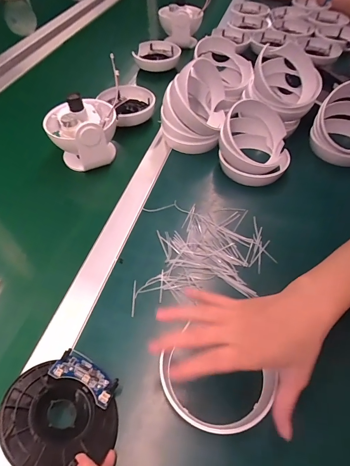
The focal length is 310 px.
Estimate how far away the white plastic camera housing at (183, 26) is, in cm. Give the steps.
Edge pixels: (158, 13), (203, 13)
Actual size ≈ 12.6 cm
Size in pixels = 203 - 158 = 45 px
Depth = focal length · actual size / size in pixels = 310 · 12.6 / 45 = 86.8 cm
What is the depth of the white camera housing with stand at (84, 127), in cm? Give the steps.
Edge pixels: (78, 93), (78, 172)
Actual size ≈ 13.2 cm
Size in pixels = 172 - 93 = 79 px
Depth = focal length · actual size / size in pixels = 310 · 13.2 / 79 = 51.8 cm
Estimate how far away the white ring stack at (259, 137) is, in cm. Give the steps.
Edge pixels: (254, 100), (254, 186)
Actual size ≈ 14.8 cm
Size in pixels = 186 - 100 = 86 px
Depth = focal length · actual size / size in pixels = 310 · 14.8 / 86 = 53.3 cm
